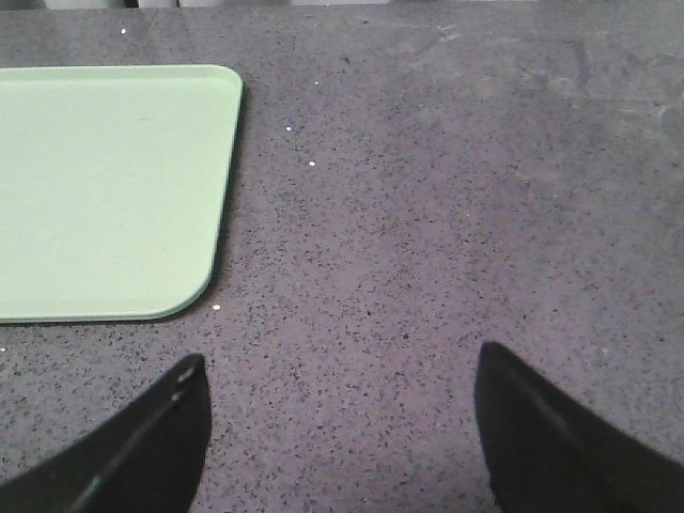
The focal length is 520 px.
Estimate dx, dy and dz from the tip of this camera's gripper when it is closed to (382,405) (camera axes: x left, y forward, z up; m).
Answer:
(-0.020, 0.169, -0.055)

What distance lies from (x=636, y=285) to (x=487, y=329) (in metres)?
0.103

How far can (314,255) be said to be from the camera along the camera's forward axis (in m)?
0.353

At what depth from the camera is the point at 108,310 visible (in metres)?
0.320

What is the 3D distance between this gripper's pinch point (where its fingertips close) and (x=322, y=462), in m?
0.170

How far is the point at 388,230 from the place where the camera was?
36.6 centimetres

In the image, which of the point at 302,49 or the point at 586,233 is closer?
the point at 586,233

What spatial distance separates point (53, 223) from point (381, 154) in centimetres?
24.4

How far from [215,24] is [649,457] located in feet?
1.878

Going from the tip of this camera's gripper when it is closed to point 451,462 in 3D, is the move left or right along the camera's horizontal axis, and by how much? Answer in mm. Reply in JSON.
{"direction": "right", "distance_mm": 54}

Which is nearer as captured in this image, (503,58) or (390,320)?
(390,320)

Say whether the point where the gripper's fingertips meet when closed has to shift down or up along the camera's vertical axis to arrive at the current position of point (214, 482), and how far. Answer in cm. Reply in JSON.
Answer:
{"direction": "down", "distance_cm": 8.6}

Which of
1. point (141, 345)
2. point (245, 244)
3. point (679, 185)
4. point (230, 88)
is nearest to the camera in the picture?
point (141, 345)

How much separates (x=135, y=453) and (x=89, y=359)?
25.9 cm

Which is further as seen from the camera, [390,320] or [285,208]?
[285,208]

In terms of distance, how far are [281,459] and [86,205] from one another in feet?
0.769

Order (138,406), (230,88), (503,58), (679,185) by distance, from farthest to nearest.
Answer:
(503,58)
(230,88)
(679,185)
(138,406)

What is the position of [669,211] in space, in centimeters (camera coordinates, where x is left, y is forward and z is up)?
(-23.2, 37.3, 2.3)

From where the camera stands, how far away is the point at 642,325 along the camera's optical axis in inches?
12.39

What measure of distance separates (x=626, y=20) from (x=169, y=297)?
52.6 centimetres

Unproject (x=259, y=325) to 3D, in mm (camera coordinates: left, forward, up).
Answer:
(48, 319, -49)

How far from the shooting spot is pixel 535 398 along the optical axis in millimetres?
88

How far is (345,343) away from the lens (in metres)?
0.310

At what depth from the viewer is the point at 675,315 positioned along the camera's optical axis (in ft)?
1.043

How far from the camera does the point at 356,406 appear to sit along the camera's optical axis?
285mm

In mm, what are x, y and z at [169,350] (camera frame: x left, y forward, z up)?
(99, 309, -62)

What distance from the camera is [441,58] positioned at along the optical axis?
0.506 metres
